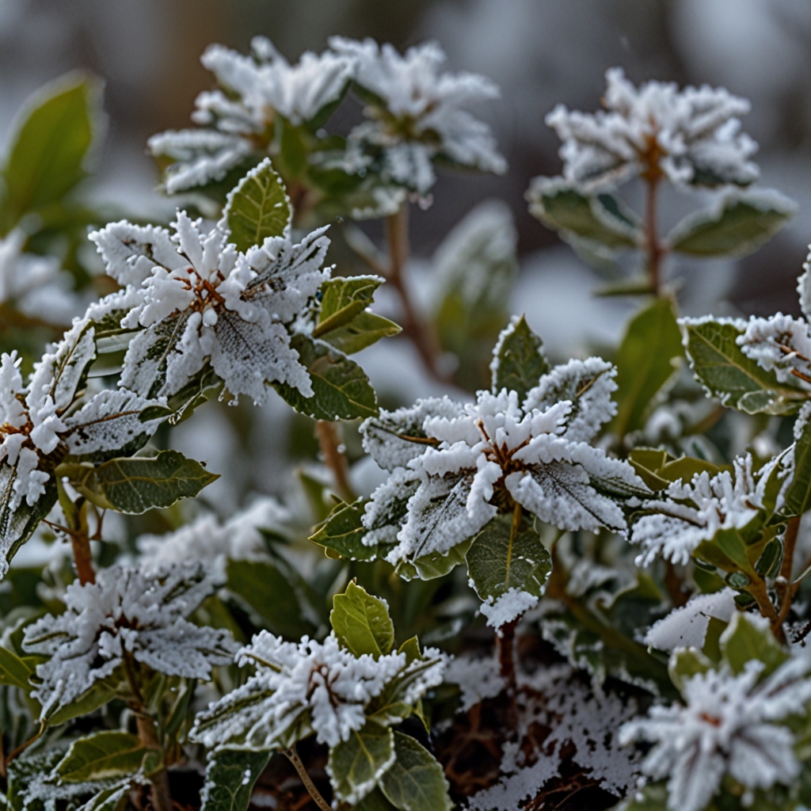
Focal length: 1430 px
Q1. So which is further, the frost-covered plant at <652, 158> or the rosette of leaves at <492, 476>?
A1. The farther one is the frost-covered plant.

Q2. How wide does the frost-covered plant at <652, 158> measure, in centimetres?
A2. About 10.2 cm across.

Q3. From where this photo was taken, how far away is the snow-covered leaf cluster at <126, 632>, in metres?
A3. The snow-covered leaf cluster at <126, 632> sits about 0.429 m away.

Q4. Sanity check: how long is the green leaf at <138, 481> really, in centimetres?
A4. I'd put the green leaf at <138, 481> at 4.6 cm.

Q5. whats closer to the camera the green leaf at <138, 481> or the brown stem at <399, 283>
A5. the green leaf

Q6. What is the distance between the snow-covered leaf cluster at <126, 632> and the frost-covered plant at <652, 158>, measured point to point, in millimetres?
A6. approx 274 mm

